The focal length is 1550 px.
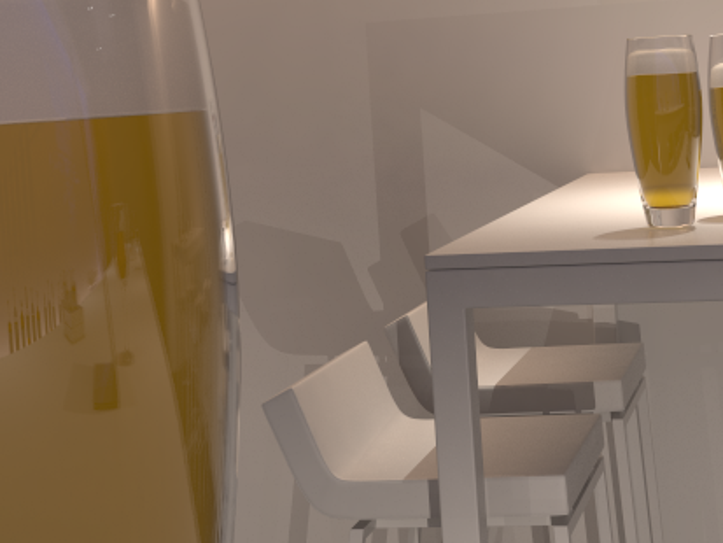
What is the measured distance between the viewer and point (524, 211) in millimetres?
2541

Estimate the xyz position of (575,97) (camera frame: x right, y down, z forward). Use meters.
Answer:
(0.47, -0.38, 3.39)

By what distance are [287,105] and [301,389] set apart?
4.51 feet

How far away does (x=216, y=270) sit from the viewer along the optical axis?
0.37m

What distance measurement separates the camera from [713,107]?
2.18 metres

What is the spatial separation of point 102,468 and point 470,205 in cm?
316

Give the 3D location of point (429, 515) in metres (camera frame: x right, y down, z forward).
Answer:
(0.10, 0.35, 2.26)

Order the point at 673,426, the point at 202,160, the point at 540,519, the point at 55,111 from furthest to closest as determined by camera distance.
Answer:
the point at 673,426, the point at 540,519, the point at 202,160, the point at 55,111

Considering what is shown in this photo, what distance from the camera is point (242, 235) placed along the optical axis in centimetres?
365

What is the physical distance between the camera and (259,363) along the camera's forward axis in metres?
3.68

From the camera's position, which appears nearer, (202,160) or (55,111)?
(55,111)

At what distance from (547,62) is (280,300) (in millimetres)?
833

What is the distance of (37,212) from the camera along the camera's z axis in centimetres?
34

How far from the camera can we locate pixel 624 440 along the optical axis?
9.35 ft

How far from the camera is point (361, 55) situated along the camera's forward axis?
3.51 metres

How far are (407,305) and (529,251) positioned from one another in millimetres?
1626

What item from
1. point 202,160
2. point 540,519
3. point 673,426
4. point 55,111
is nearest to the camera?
point 55,111

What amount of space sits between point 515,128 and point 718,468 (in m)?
0.86

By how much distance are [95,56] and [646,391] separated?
2968mm

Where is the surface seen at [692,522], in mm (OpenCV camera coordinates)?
(727, 549, 3441)

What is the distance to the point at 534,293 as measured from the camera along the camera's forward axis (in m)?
1.94

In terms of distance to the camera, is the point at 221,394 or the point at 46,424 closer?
the point at 46,424

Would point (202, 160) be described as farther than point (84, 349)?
Yes
